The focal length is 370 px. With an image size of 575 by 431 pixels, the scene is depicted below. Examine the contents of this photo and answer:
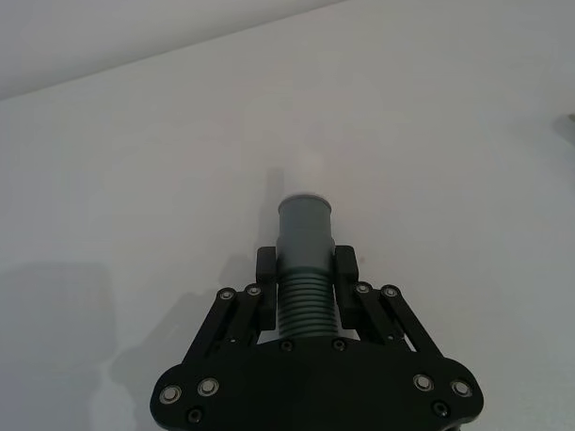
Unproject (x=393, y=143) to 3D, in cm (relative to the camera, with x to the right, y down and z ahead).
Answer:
(6.4, -4.3, 22.2)

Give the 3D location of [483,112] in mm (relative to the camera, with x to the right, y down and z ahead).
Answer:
(128, -67, 239)

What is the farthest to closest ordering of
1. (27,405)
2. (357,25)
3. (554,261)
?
(357,25) → (554,261) → (27,405)

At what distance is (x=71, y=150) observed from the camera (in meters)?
0.221

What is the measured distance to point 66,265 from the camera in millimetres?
180

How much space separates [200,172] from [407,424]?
164mm

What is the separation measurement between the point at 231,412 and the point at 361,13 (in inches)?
11.90

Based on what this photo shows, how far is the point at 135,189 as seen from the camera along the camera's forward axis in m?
0.205

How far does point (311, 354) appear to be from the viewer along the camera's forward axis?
0.364 ft

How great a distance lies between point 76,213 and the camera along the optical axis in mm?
197

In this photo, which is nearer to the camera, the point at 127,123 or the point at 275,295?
the point at 275,295

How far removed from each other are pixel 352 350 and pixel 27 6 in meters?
0.291

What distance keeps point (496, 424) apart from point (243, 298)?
11.6 centimetres

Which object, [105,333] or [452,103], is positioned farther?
[452,103]

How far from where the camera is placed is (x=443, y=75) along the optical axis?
255mm

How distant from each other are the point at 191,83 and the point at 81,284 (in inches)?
5.91

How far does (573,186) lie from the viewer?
0.697 feet

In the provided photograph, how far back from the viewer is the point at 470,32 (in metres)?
0.281

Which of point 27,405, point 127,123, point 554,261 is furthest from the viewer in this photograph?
point 127,123

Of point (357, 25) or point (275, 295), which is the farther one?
point (357, 25)

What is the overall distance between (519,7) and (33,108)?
1.239 ft

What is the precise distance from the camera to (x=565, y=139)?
0.231 meters

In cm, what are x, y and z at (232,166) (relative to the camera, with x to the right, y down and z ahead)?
(-3.1, -2.8, 21.4)
